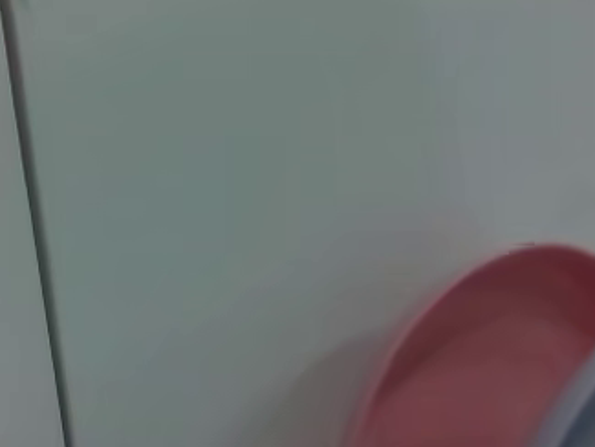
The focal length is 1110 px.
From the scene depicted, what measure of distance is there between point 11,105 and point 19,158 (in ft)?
0.06

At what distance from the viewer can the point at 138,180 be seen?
396 millimetres

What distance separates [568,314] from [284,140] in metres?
0.16

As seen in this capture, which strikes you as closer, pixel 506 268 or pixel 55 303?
pixel 55 303

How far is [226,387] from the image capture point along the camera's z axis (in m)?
0.45

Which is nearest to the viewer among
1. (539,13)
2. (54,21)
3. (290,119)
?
(54,21)

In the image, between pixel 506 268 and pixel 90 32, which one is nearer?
pixel 90 32

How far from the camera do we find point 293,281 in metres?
0.46

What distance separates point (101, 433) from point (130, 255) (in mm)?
70

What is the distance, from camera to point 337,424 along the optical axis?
506mm

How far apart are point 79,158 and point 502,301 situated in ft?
0.68

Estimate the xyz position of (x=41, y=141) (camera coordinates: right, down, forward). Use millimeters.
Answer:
(-85, -27, 365)

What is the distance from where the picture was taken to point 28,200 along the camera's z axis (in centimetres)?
36.8

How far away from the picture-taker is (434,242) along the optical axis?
518mm

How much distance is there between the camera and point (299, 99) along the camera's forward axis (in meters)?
0.44

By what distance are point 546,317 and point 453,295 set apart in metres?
0.07

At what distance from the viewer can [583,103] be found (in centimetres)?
56.4

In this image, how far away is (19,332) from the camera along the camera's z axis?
37.9 cm

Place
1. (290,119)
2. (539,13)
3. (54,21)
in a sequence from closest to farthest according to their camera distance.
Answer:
(54,21)
(290,119)
(539,13)

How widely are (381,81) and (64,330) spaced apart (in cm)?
16.9

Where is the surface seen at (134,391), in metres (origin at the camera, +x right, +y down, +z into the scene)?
(-0.062, 0.064, 0.421)

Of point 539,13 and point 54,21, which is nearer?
point 54,21

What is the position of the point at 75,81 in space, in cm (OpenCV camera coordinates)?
(-7.4, -4.8, 36.7)
